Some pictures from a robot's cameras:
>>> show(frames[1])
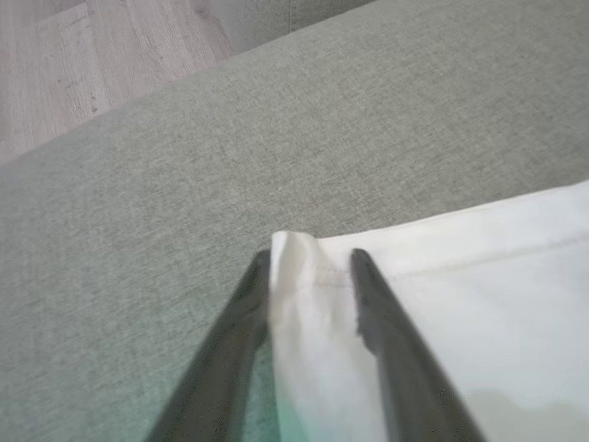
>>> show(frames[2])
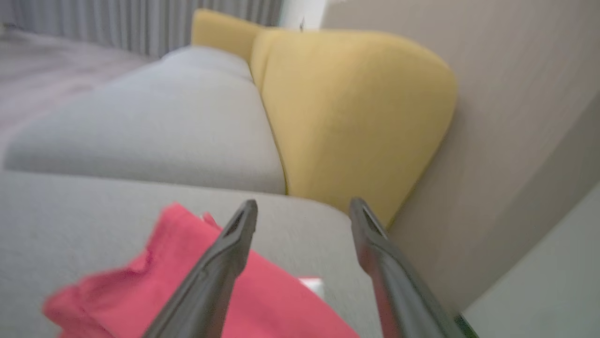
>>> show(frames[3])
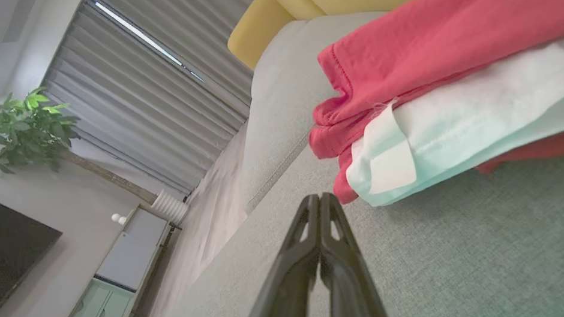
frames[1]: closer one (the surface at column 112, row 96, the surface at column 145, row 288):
the surface at column 145, row 288
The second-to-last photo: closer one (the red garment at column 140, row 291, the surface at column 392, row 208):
the red garment at column 140, row 291
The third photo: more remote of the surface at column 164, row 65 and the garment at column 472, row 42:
the surface at column 164, row 65
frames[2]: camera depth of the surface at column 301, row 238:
13.2 inches
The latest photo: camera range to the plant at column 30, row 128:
113.6 inches
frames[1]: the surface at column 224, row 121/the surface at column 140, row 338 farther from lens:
the surface at column 224, row 121
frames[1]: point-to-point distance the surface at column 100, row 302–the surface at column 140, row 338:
0.8 inches
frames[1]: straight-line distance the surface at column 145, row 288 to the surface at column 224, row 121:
2.9 inches
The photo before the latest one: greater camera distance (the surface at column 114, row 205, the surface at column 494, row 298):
the surface at column 494, row 298
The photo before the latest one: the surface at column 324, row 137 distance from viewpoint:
19.1 inches
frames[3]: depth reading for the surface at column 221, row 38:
137.9 inches
